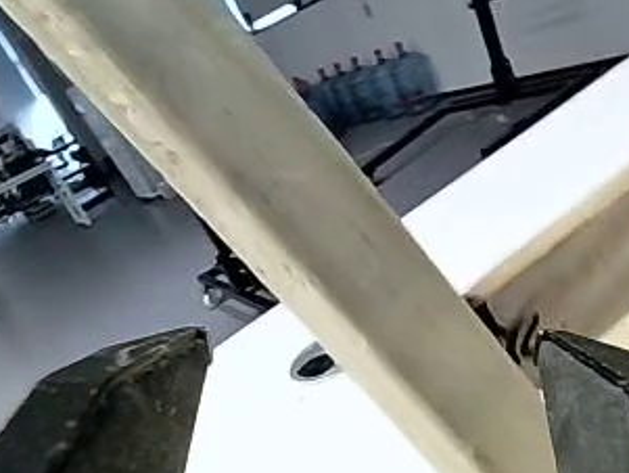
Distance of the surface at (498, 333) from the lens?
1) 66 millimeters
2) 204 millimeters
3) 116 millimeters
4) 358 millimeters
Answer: 3) 116 millimeters
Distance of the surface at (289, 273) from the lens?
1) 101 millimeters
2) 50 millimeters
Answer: 1) 101 millimeters
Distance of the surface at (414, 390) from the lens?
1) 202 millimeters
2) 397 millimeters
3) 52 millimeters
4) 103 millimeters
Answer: 4) 103 millimeters
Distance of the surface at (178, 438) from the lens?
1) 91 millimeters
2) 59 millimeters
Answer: 1) 91 millimeters
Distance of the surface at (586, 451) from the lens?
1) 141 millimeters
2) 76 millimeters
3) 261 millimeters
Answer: 2) 76 millimeters
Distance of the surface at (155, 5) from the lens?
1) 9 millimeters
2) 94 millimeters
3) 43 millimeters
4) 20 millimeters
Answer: 2) 94 millimeters
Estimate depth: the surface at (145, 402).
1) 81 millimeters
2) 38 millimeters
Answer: 1) 81 millimeters
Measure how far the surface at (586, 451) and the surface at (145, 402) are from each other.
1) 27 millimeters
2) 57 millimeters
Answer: 2) 57 millimeters
